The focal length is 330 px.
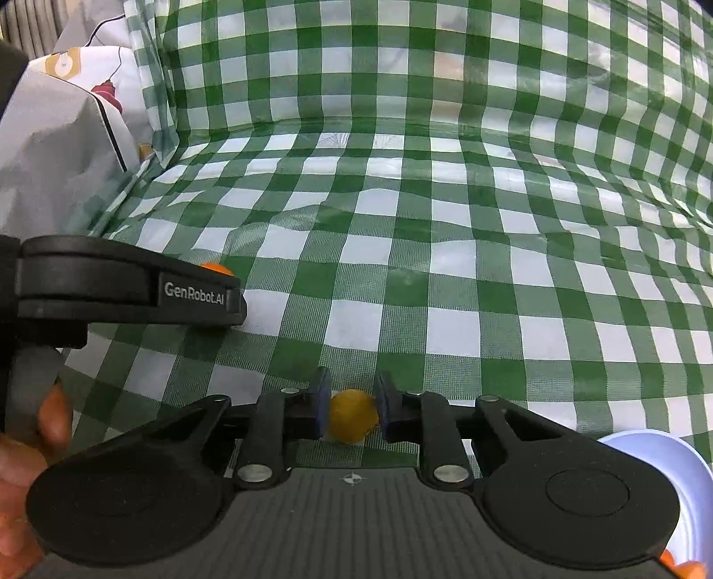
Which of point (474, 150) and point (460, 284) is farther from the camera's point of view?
point (474, 150)

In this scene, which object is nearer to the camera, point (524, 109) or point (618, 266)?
point (618, 266)

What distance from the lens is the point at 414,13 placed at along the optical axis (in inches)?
10.03

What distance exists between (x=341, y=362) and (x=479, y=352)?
8.3 cm

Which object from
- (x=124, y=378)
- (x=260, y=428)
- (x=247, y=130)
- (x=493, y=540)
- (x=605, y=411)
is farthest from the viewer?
(x=247, y=130)

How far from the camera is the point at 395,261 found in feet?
0.76

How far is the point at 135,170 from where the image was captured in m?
0.32

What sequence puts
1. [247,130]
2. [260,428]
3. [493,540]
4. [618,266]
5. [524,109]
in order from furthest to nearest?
[247,130] > [524,109] > [618,266] > [260,428] > [493,540]

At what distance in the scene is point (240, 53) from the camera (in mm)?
300

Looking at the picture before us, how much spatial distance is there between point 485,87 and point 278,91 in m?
0.24

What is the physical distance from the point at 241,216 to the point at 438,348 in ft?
0.63

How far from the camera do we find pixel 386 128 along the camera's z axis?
35.0cm

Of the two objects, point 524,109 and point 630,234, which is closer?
point 630,234

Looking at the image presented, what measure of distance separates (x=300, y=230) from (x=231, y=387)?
0.13 m

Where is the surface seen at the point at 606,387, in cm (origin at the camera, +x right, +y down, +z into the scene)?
(16.3, 5.8, 16.3)

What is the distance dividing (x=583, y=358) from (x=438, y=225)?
0.15 m

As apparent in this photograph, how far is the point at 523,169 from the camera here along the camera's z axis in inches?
11.73

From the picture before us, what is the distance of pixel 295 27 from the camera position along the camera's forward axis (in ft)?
0.92

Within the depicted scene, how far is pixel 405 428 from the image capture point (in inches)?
3.75

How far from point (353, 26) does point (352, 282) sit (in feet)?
0.95

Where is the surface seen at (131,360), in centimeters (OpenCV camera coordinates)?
(-14.9, 4.2, 18.6)

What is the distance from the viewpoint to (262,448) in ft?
0.21

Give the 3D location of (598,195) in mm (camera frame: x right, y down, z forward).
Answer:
(262, -109, 273)
